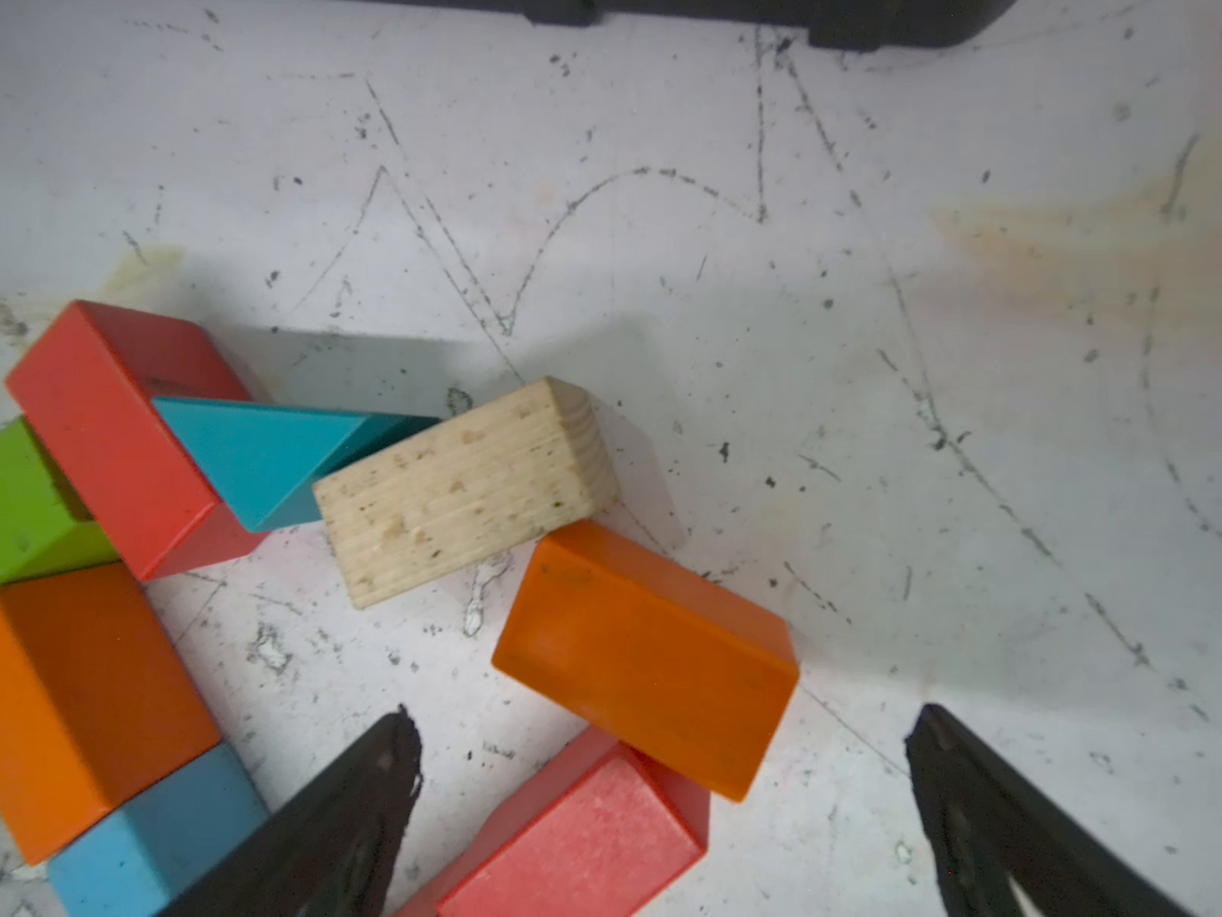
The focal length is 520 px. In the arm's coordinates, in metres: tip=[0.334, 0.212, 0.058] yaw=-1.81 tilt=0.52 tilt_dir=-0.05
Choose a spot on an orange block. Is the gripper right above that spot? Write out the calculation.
Orange block: pixel (645, 648)
Going straight down, the gripper lands at: (666, 711)
Error right in the picture ≈ -0.004 m
Error up in the picture ≈ 0.012 m
Picture right, in the arm's axes = (cos(yaw), sin(yaw)) = (cos(-1.81), sin(-1.81)) = (-0.237, -0.972)
Picture up, in the arm's axes = (-sin(yaw), cos(yaw)) = (0.972, -0.237)
Move = error right × picture right + error up × picture up = -0.004 × (-0.237, -0.972) + 0.012 × (0.972, -0.237) = (0.013, 0.001) m
Goal = tip + move = (0.334, 0.212) + (0.013, 0.001) = (0.347, 0.213) m
Length of the move = √(0.013² + 0.001²) = 0.013 m
Lined up (within 0.02 m)? 0.013 < 0.02, so yes
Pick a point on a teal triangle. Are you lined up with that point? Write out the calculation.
Teal triangle: pixel (260, 449)
Going straight down, the gripper lands at: (666, 711)
Error right in the picture ≈ -0.092 m
Error up in the picture ≈ 0.051 m
Picture right, in the arm's axes = (cos(yaw), sin(yaw)) = (cos(-1.81), sin(-1.81)) = (-0.237, -0.972)
Picture up, in the arm's axes = (-sin(yaw), cos(yaw)) = (0.972, -0.237)
Move = error right × picture right + error up × picture up = -0.092 × (-0.237, -0.972) + 0.051 × (0.972, -0.237) = (0.071, 0.077) m
Goal = tip + move = (0.334, 0.212) + (0.071, 0.077) = (0.405, 0.289) m
Length of the move = √(0.071² + 0.077²) = 0.105 m
Lined up (within 0.02 m)? 0.105 ≥ 0.02, so no
